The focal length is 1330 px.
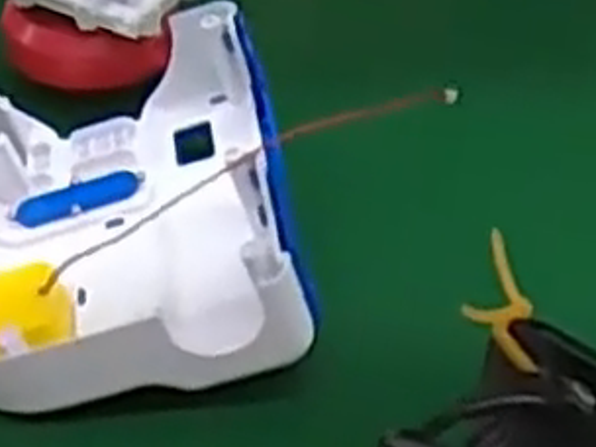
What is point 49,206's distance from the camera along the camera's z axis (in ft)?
1.855

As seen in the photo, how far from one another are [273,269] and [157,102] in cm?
16.7

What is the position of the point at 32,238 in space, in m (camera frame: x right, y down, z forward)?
(-0.113, 0.007, 0.559)

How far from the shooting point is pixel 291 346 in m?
0.484

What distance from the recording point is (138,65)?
0.620 m

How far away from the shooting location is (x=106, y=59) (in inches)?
24.54

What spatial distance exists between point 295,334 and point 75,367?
0.079m

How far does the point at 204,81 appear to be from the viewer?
0.602 meters

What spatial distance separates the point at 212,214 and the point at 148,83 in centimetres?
11.6

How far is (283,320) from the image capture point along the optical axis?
47.4 cm

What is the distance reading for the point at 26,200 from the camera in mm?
564

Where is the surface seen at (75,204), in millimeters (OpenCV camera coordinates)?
(-95, -8, 563)

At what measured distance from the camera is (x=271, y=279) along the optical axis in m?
0.467

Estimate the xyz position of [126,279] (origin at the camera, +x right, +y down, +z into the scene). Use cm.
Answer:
(-6.8, 2.2, 52.8)

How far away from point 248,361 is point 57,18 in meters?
0.223

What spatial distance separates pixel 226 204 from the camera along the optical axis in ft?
1.757

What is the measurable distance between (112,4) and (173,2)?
0.029 meters
